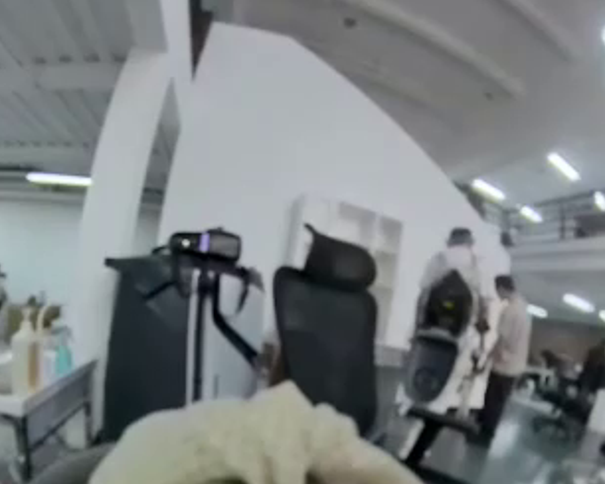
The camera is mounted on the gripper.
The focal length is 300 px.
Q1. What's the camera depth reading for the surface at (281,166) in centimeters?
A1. approx. 276 cm

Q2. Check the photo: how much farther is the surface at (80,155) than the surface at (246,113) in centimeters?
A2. approx. 58 cm

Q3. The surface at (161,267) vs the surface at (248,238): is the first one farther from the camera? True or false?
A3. false

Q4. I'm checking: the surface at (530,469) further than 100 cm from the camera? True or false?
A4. true

